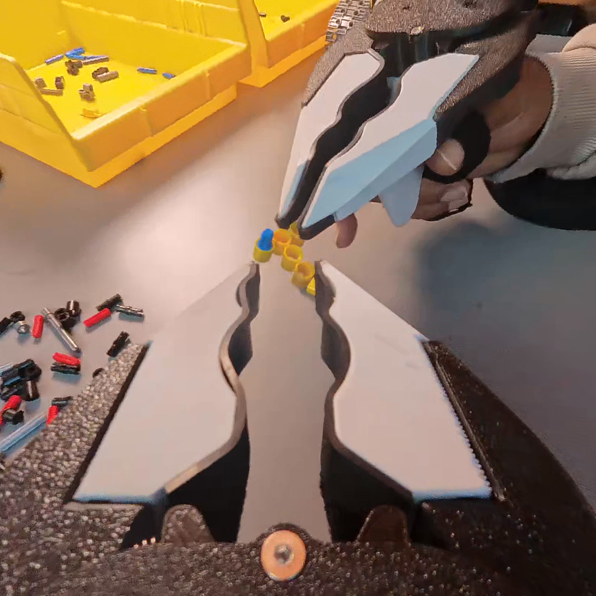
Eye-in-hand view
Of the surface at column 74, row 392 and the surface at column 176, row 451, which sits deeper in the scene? the surface at column 74, row 392
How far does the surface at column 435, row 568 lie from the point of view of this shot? 5.0 centimeters
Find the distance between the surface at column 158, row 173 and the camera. 34.2 centimeters
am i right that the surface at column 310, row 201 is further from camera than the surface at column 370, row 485 yes
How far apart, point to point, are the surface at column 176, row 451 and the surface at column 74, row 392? 17.7 centimeters
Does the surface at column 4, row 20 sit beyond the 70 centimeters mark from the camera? no
